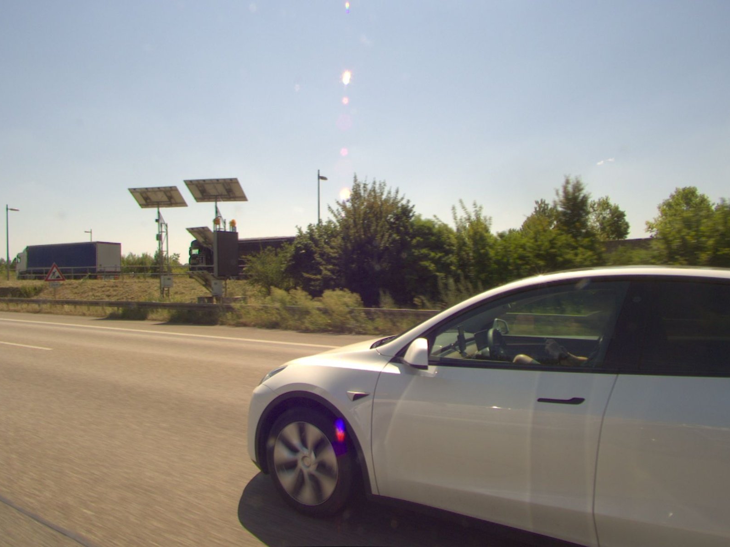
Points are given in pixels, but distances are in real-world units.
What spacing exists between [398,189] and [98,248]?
115 feet

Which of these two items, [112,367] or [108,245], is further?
[108,245]

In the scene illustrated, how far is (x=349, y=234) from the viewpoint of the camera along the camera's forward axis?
758 inches

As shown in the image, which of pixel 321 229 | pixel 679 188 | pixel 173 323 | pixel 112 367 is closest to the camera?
pixel 112 367

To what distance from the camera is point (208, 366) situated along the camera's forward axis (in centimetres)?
838

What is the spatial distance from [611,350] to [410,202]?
56.4 feet

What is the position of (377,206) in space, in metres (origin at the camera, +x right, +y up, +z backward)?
(0.51, 2.83, -19.90)

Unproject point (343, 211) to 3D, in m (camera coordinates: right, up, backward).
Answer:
(-1.00, 2.72, -20.48)

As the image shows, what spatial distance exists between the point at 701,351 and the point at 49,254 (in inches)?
2251

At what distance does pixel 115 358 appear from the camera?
9.15 m

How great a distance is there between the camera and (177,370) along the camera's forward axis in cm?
784

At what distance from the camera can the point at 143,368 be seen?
794cm

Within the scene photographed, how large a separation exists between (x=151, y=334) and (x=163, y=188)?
38.5 ft

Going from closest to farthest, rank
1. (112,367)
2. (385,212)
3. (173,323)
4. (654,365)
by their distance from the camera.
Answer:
(654,365) → (112,367) → (173,323) → (385,212)

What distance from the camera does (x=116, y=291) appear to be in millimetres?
28425

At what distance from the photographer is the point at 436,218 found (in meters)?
18.9

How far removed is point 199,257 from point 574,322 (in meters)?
35.7

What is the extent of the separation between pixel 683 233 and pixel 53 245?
54.0 m

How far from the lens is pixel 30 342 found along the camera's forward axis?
11.5 meters

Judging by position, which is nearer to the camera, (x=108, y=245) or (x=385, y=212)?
(x=385, y=212)

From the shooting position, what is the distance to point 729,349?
6.72 feet

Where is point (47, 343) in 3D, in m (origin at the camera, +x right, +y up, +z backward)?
(-8.54, -1.79, -11.51)

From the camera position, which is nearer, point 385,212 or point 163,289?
point 385,212
